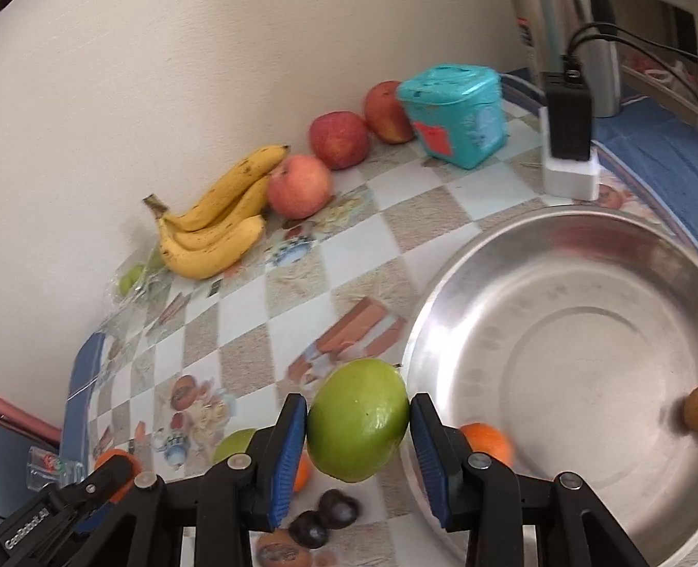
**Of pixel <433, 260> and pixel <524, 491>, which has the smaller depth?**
pixel <524, 491>

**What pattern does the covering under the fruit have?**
Checks with printed fruit pictures

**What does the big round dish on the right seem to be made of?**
Shiny metal, probably stainless steel

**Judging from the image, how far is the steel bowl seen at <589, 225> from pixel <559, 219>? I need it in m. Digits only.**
0.023

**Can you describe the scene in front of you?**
I'm holding a green fruit between my gripper's fingers above a table by a pale wall. Bananas, three reddish round fruits and a teal container with a lid sit towards the back, and a big round dish is on the right with an orange fruit in it. More fruit, including two small dark ones, lies near my gripper.

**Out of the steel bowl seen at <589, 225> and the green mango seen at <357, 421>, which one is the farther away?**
steel bowl

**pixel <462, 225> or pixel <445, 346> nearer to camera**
pixel <445, 346>

